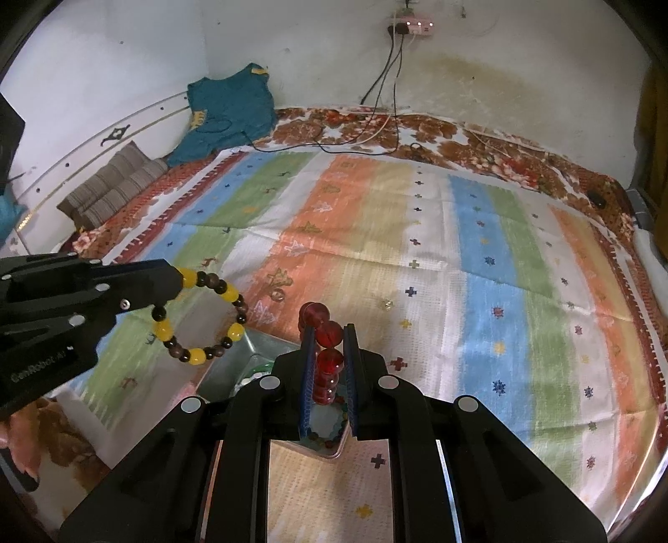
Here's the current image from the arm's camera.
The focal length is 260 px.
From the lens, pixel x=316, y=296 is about 35.7 centimeters away.
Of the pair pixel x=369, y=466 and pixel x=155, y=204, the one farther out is pixel x=155, y=204.
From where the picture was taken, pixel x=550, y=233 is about 45.6 centimeters away.
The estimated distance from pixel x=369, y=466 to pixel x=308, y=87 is 121.0 centimeters.
